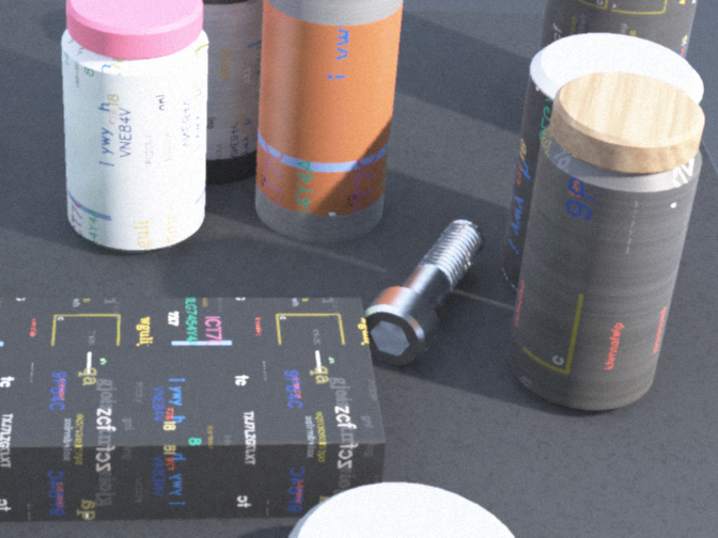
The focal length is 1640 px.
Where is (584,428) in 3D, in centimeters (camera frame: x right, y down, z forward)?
(9.3, 6.6, 67.7)

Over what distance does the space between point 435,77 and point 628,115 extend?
30.5 centimetres

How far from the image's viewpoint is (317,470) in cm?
60.8

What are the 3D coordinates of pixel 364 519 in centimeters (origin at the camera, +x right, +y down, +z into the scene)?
(0.2, 8.8, 57.3)

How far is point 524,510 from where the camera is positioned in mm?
633

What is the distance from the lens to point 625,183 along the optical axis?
617mm

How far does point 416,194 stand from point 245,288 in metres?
0.119

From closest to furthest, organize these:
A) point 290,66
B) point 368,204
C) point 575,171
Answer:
1. point 575,171
2. point 290,66
3. point 368,204

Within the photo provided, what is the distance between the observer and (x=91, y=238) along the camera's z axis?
751 millimetres

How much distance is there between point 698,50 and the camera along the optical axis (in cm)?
277.8

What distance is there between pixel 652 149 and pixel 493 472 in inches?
5.62

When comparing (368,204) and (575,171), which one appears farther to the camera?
(368,204)

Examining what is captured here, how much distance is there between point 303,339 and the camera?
650 mm

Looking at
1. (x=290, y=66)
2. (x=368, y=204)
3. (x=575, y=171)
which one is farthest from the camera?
(x=368, y=204)

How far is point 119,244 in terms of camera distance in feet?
2.451

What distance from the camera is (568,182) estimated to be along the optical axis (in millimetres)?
625

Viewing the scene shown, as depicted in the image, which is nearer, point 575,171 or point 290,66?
point 575,171

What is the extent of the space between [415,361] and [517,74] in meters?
0.286

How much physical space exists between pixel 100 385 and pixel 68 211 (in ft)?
0.543

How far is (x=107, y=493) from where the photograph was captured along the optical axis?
0.604 meters

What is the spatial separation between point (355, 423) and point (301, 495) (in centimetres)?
3.5

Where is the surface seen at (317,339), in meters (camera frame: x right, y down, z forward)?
(-0.016, 0.028, 0.650)
